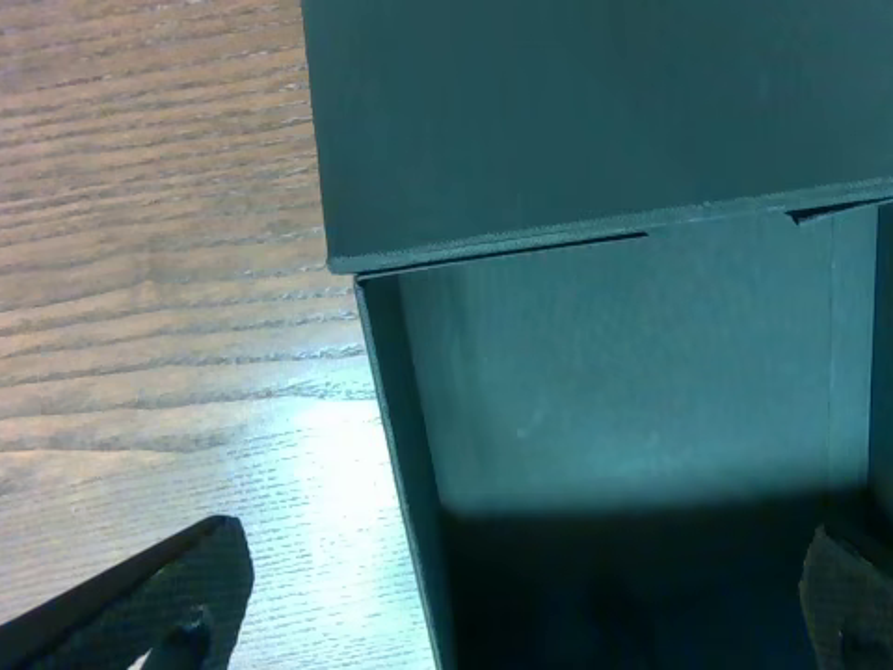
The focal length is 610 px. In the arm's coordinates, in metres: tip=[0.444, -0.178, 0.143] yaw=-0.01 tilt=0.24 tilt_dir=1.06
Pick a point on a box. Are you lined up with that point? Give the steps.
Box: pixel (693, 207)
Spot straight below the gripper: (475, 327)
Gap right in the image ≈ 0.051 m
Gap up in the image ≈ 0.051 m
Image right, in the arm's axes = (cos(yaw), sin(yaw)) = (cos(-0.01), sin(-0.01)) = (1.000, -0.010)
Image up, in the arm's axes = (-sin(yaw), cos(yaw)) = (0.010, 1.000)
Move = gap right × image right + gap up × image up = 0.051 × (1.000, -0.010) + 0.051 × (0.010, 1.000) = (0.052, 0.050) m
Goal = tip + move = (0.444, -0.178) + (0.052, 0.050) = (0.496, -0.128) m
Length of the move = √(0.052² + 0.050²) = 0.072 m
Lined up (within 0.02 m)? 0.072 ≥ 0.02, so no
